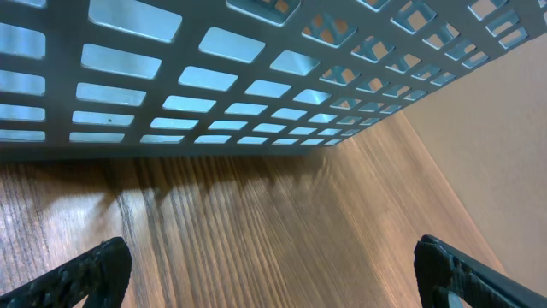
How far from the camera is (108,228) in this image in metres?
0.185

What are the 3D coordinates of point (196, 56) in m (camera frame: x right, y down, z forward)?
(-0.032, -0.040, 0.113)

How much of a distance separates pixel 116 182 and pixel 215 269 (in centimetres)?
9.8

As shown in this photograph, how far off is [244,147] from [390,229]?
0.242 meters

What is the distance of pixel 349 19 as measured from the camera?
0.116 meters

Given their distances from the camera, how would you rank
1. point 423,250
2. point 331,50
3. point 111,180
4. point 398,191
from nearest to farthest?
1. point 423,250
2. point 331,50
3. point 111,180
4. point 398,191

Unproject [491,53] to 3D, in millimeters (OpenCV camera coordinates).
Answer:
(148, -69, 186)

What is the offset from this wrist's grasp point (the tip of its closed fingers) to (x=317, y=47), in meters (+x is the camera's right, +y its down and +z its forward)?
(0.021, -0.083, 0.033)

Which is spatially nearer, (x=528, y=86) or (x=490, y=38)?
(x=490, y=38)

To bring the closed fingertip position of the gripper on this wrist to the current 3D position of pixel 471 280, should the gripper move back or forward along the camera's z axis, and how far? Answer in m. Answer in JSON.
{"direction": "back", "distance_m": 0.028}

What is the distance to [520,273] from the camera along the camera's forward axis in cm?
51.0

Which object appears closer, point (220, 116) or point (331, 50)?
point (331, 50)

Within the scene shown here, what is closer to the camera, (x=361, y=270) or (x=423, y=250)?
(x=423, y=250)

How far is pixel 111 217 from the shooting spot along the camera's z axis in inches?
7.41

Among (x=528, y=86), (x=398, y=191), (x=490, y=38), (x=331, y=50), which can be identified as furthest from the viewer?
(x=528, y=86)

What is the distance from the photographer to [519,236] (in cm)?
50.5

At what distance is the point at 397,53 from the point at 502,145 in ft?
1.653

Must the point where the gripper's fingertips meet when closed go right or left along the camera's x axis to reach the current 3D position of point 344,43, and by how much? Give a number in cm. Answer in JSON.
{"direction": "right", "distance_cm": 3.4}

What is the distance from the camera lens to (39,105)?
0.389 feet

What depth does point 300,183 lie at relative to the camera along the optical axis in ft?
1.030

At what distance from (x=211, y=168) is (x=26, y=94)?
0.154 meters

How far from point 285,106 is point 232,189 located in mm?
110

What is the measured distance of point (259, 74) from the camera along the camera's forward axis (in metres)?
0.137

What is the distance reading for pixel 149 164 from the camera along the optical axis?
0.223 metres

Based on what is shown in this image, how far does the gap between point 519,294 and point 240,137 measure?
176mm

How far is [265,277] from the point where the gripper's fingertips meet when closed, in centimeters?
15.3

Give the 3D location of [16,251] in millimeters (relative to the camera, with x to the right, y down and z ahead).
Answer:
(-144, 54, 154)
